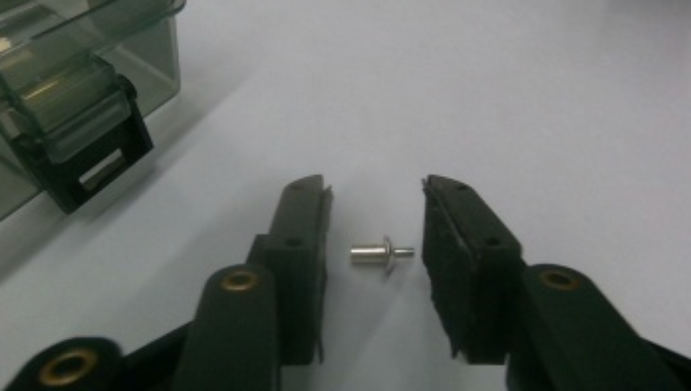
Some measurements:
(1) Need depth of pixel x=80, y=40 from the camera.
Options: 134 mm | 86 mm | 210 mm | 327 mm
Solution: 86 mm
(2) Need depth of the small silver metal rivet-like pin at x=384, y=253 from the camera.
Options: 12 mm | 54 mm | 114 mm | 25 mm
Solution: 114 mm
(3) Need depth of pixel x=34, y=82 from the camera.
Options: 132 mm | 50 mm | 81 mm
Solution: 81 mm
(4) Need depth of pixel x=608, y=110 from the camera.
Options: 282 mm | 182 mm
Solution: 182 mm
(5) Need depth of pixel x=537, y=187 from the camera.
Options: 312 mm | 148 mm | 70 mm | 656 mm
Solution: 148 mm
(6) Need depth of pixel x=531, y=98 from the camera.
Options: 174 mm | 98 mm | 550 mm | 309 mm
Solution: 174 mm
